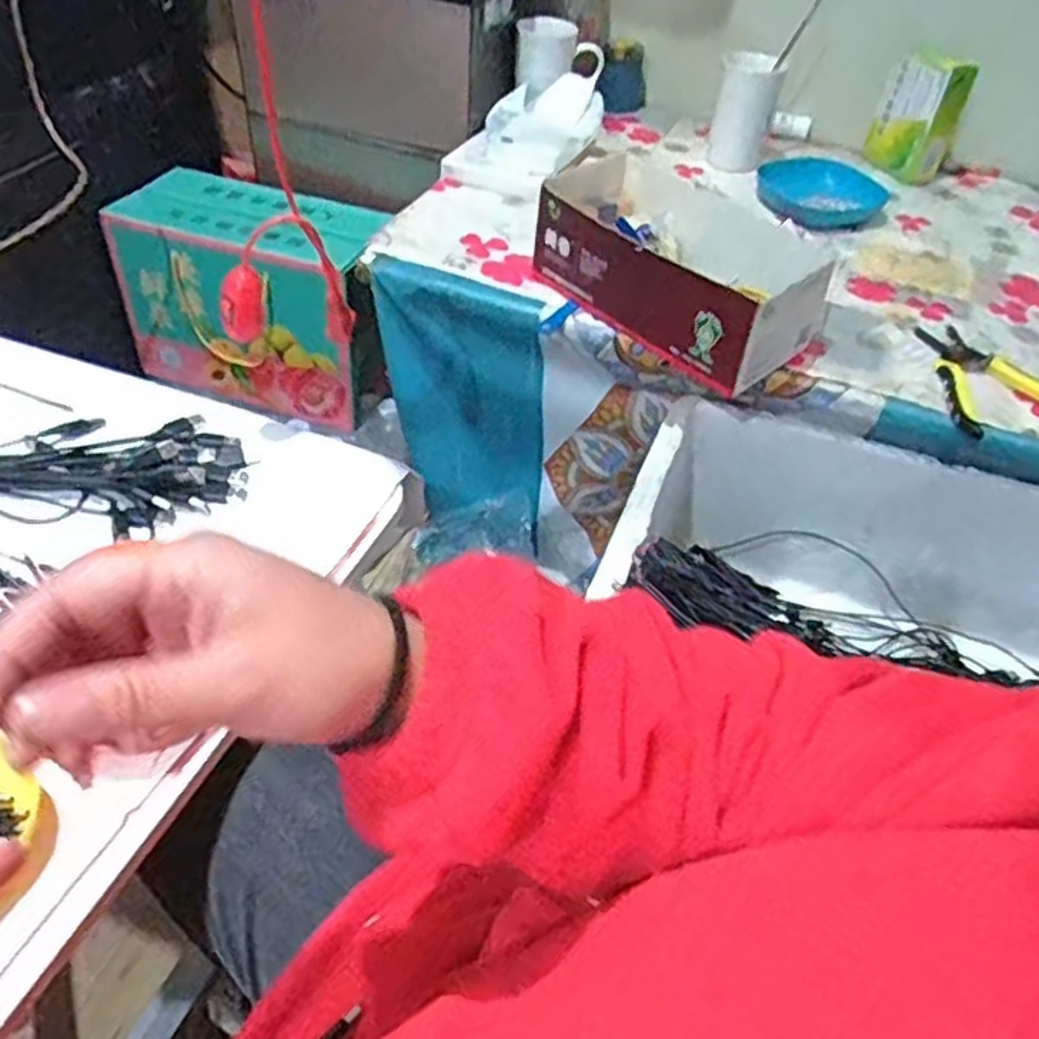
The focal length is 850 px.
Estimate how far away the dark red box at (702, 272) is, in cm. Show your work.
Opposite edges: (541, 186), (820, 329)
Actual size: about 29.1 cm
Size in the image = sqrt((820 - 541)^2 + (329 - 186)^2) = 314 px
Depth = focal length * actual size / size in the image = 850 * 29.1 / 314 = 78.8 cm
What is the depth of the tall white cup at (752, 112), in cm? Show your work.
Opposite edges: (757, 52), (734, 173)
Actual size: about 15.4 cm
Size in the image = sqrt((757 - 734)^2 + (173 - 52)^2) = 123 px
Depth = focal length * actual size / size in the image = 850 * 15.4 / 123 = 106.4 cm
